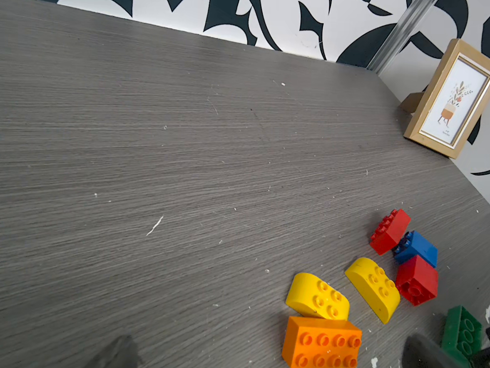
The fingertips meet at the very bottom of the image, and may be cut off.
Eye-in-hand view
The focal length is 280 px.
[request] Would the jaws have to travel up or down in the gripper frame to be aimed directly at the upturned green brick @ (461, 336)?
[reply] Down.
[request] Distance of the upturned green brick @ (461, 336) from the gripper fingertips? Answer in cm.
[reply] 32.2 centimeters.
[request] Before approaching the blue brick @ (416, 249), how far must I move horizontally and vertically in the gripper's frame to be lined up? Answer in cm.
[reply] 18.8 centimeters to the right, 12.5 centimeters down.
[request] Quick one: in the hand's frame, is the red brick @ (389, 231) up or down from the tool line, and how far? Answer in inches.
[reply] 4.1 inches down.
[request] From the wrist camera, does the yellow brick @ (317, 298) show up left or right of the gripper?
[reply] Right.
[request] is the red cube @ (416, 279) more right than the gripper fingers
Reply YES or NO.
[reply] YES.
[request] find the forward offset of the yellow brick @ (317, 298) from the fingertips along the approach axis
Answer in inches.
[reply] 4.9 inches.
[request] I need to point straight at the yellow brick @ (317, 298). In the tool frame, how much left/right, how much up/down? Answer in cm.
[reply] 4.8 centimeters to the right, 10.6 centimeters down.
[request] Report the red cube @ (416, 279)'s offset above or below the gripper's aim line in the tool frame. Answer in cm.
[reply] 13.4 centimeters down.
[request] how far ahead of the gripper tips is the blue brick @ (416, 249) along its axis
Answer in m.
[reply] 0.219 meters.
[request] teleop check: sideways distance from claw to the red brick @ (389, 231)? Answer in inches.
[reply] 6.0 inches to the right.
